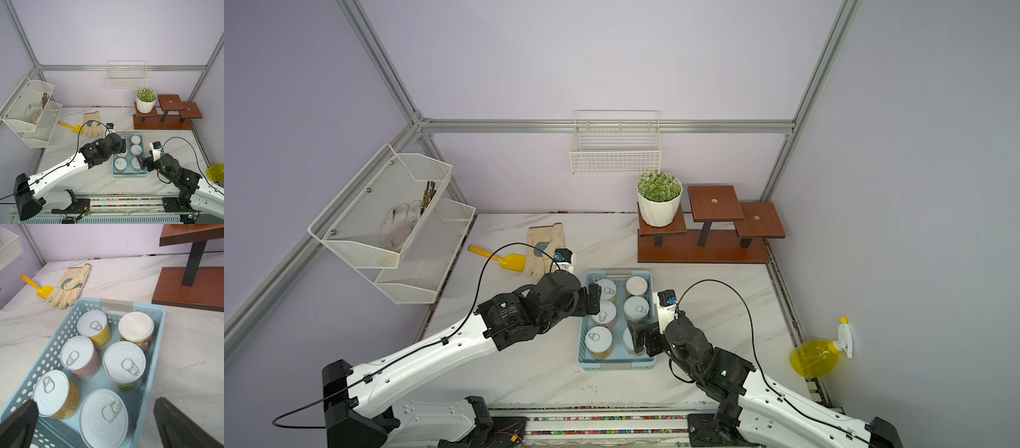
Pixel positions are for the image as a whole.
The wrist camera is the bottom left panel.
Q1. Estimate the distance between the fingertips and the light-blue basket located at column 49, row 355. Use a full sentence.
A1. From the end effector fingertips to the light-blue basket located at column 49, row 355 it is 20.7 centimeters.

